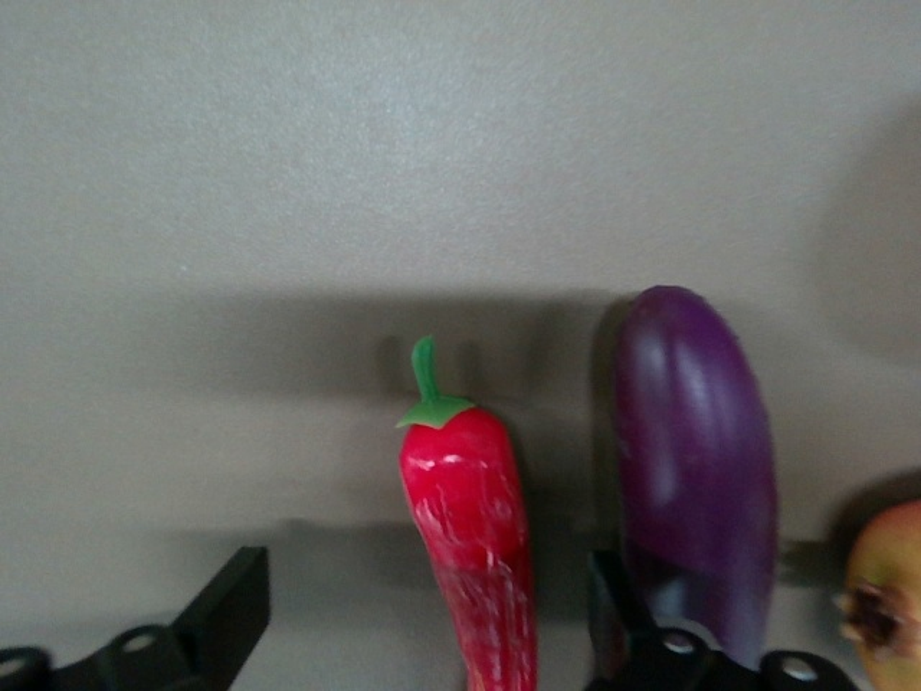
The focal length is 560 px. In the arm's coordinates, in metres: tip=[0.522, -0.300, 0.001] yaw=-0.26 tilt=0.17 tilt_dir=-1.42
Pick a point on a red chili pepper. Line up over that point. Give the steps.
Red chili pepper: pixel (468, 504)
Going straight down, the gripper lands at: (430, 562)
Gap right in the picture ≈ 0.011 m
Gap up in the picture ≈ 0.026 m
Picture right, in the arm's axes = (cos(yaw), sin(yaw)) = (cos(-0.26), sin(-0.26)) = (0.966, -0.257)
Picture up, in the arm's axes = (-sin(yaw), cos(yaw)) = (0.257, 0.966)
Move = gap right * picture right + gap up * picture up = 0.011 * (0.966, -0.257) + 0.026 * (0.257, 0.966) = (0.017, 0.022) m
New position = tip + move = (0.522, -0.300) + (0.017, 0.022) = (0.539, -0.278) m
Distance to move = sqrt(0.017^2 + 0.022^2) = 0.028 m
Lined up already (within 0.02 m)? 0.028 >= 0.02, so no
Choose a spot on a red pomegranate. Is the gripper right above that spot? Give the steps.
Red pomegranate: pixel (881, 596)
Going straight down, the gripper lands at: (430, 562)
Gap right in the picture ≈ 0.122 m
Gap up in the picture ≈ -0.003 m
Picture right, in the arm's axes = (cos(yaw), sin(yaw)) = (cos(-0.26), sin(-0.26)) = (0.966, -0.257)
Picture up, in the arm's axes = (-sin(yaw), cos(yaw)) = (0.257, 0.966)
Move = gap right * picture right + gap up * picture up = 0.122 * (0.966, -0.257) + (-0.003) * (0.257, 0.966) = (0.117, -0.034) m
New position = tip + move = (0.522, -0.300) + (0.117, -0.034) = (0.639, -0.334) m
Distance to move = sqrt(0.117^2 + (-0.034)^2) = 0.122 m
Lined up (within 0.02 m)? 0.122 >= 0.02, so no
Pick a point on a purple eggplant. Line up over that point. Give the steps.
Purple eggplant: pixel (698, 477)
Going straight down, the gripper lands at: (430, 562)
Gap right in the picture ≈ 0.066 m
Gap up in the picture ≈ 0.037 m
Picture right, in the arm's axes = (cos(yaw), sin(yaw)) = (cos(-0.26), sin(-0.26)) = (0.966, -0.257)
Picture up, in the arm's axes = (-sin(yaw), cos(yaw)) = (0.257, 0.966)
Move = gap right * picture right + gap up * picture up = 0.066 * (0.966, -0.257) + 0.037 * (0.257, 0.966) = (0.073, 0.019) m
New position = tip + move = (0.522, -0.300) + (0.073, 0.019) = (0.595, -0.281) m
Distance to move = sqrt(0.073^2 + 0.019^2) = 0.075 m
Lined up already (within 0.02 m)? 0.075 >= 0.02, so no
